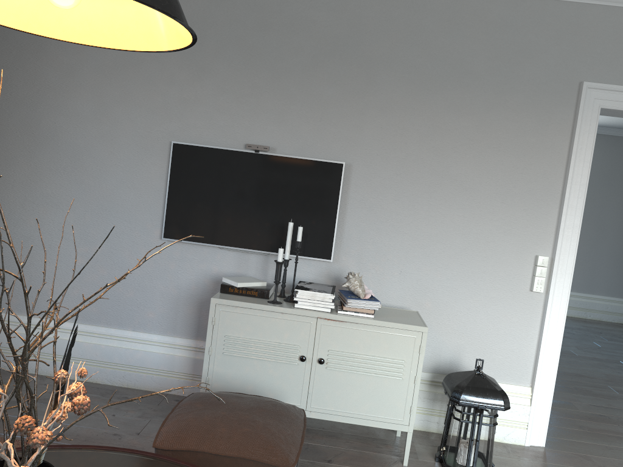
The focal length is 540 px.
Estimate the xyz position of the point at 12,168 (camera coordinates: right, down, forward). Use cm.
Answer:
(-189, -39, 340)

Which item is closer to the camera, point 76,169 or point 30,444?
point 30,444

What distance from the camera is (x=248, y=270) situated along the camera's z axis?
3.36m

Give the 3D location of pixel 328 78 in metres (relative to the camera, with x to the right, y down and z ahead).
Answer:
(0.10, -0.91, 3.24)

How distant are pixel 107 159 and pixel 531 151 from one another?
2581mm

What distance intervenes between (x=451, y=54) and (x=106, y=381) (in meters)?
2.93

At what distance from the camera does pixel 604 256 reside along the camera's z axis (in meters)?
7.77

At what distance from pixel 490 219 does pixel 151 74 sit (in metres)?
2.24

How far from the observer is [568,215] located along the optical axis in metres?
3.19

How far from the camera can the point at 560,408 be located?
13.1 ft

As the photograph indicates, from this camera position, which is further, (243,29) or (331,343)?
(243,29)

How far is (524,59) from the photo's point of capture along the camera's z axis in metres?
3.17

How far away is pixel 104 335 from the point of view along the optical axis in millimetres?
3426

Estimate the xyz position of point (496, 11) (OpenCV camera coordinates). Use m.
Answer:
(1.08, -1.28, 3.15)

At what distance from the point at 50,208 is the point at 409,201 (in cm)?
224

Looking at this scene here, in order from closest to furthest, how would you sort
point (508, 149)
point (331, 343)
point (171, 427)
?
point (171, 427) → point (331, 343) → point (508, 149)

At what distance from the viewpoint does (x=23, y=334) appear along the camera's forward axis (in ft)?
11.3

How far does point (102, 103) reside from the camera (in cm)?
334

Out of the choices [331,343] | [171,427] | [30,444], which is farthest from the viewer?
[331,343]

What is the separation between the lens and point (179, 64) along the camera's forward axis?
3.29m

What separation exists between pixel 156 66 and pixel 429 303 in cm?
221

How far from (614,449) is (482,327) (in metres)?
1.17
